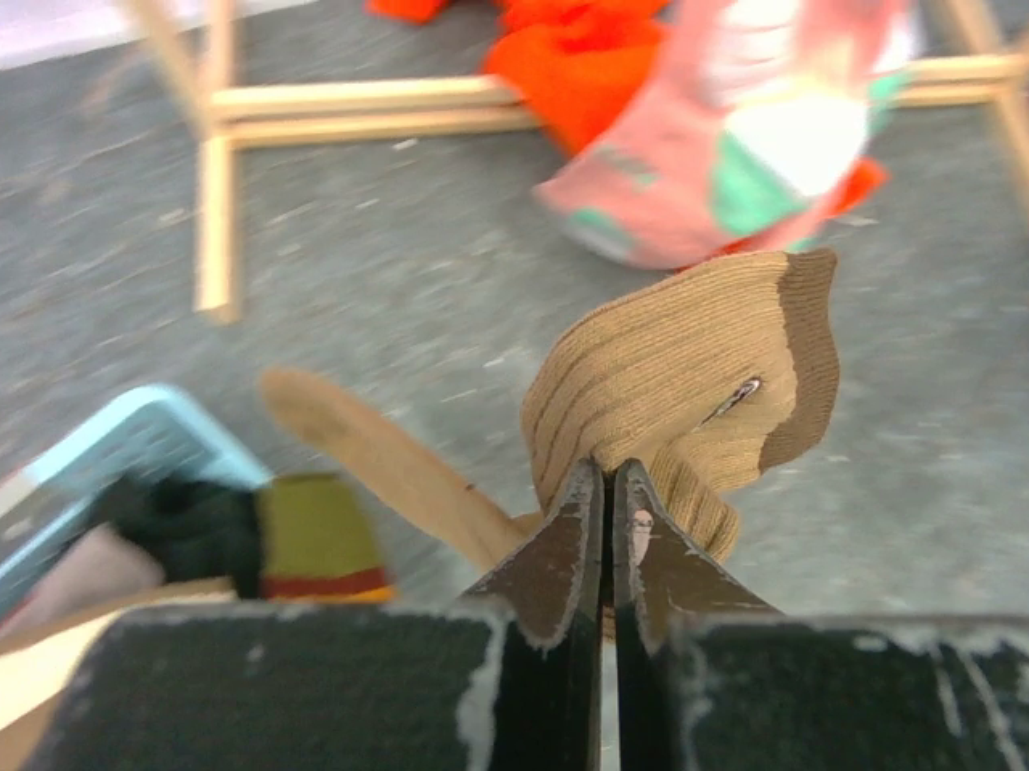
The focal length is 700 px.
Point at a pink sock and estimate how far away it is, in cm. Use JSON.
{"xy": [721, 161], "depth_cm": 32.1}
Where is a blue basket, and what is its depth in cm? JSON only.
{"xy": [151, 437], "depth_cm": 34.0}
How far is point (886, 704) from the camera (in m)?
0.031
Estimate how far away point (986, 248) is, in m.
0.523
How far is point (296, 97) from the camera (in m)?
0.439
